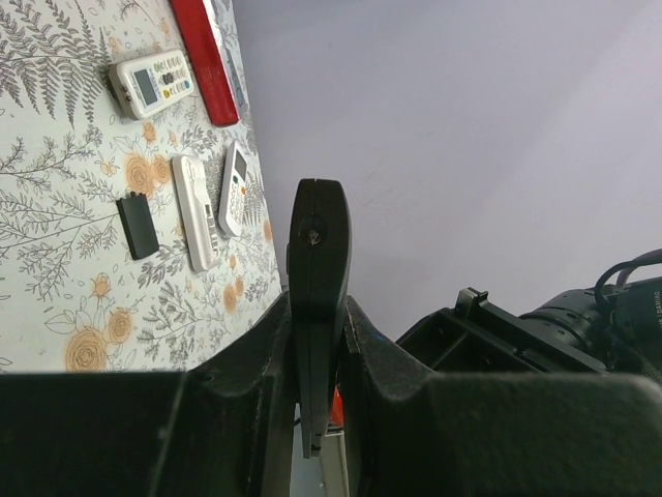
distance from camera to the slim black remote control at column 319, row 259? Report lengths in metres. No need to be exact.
about 0.08 metres
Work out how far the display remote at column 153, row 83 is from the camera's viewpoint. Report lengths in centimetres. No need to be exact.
about 39 centimetres
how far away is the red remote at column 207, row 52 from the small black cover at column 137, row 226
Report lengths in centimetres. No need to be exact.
about 26 centimetres
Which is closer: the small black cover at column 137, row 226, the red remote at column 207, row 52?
the small black cover
